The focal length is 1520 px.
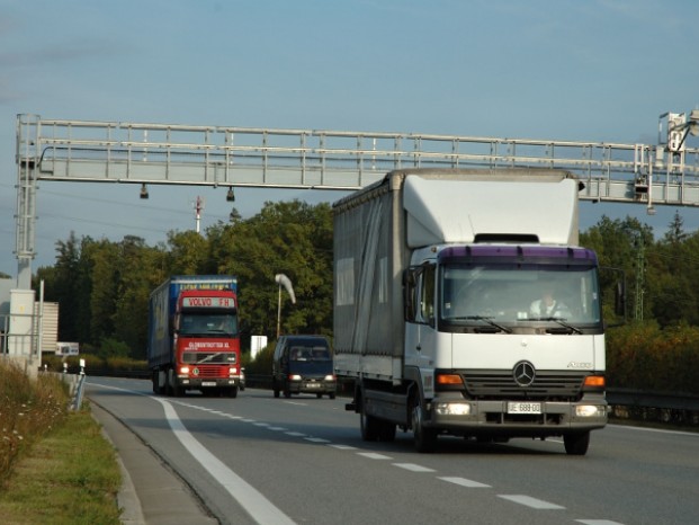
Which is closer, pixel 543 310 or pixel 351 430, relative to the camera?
pixel 543 310

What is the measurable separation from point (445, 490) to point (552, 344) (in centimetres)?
472

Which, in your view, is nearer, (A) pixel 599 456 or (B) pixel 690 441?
(A) pixel 599 456

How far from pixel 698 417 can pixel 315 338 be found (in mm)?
25823

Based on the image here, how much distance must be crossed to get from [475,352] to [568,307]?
1.31 meters

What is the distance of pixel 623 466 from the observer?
17167 millimetres

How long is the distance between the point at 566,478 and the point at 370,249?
6.39 meters

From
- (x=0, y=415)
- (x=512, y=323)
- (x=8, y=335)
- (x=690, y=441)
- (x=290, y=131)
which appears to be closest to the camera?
(x=0, y=415)

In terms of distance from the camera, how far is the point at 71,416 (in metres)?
28.1

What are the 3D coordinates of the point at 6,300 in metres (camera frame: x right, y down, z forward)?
(-10.20, 1.12, 45.15)

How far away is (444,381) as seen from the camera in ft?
59.3

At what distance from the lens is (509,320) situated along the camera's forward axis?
59.5 ft

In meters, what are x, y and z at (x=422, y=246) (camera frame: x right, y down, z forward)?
(0.93, -0.21, 19.24)

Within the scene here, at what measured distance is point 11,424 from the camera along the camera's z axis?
1688cm

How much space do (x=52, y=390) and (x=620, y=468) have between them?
54.3ft

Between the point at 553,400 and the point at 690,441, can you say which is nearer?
the point at 553,400

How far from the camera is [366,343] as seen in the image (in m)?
21.4

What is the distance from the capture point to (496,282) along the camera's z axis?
18272 mm

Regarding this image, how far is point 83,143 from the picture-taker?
4825 centimetres

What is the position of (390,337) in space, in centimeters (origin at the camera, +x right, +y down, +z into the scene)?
(53, 98, 1989)

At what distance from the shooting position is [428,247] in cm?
1893

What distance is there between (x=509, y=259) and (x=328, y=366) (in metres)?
35.4

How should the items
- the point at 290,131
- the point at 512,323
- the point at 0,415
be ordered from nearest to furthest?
the point at 0,415, the point at 512,323, the point at 290,131
